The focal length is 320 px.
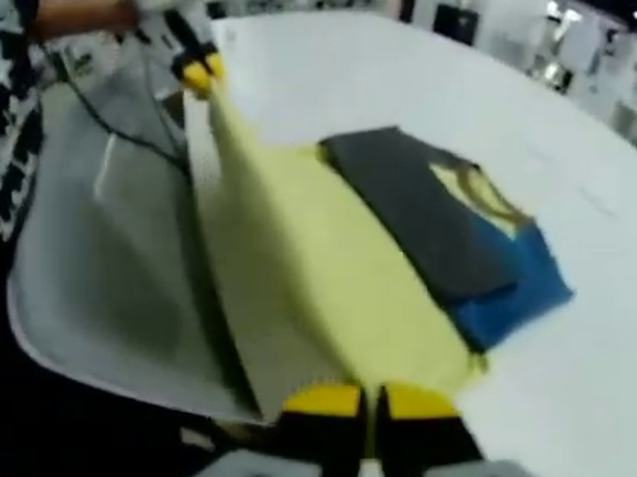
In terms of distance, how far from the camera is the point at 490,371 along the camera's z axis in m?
0.220

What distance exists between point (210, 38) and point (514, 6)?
3.157 meters

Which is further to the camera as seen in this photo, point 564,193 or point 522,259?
point 564,193

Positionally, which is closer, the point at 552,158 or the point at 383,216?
the point at 383,216

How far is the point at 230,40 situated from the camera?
0.898m

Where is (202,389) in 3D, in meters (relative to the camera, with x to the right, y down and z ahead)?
(-0.081, 0.101, 0.190)

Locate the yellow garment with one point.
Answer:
(309, 265)

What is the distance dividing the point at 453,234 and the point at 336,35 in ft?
3.405

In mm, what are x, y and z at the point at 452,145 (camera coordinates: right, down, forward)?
(212, -152, 467)

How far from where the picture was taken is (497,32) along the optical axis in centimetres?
213.0

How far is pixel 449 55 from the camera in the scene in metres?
0.962

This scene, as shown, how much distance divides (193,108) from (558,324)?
65.1 centimetres

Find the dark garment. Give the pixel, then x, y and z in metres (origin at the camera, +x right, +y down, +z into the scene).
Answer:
[431,219], at (0.122, -0.021, 0.333)

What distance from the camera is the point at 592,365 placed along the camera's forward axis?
20.9 centimetres

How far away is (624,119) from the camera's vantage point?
1.502m

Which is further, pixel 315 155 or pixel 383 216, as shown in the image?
pixel 315 155

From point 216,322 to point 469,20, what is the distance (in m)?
2.968

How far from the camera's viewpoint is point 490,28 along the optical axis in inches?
82.14

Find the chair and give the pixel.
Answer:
(96, 249)

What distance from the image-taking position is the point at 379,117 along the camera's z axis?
0.517 metres
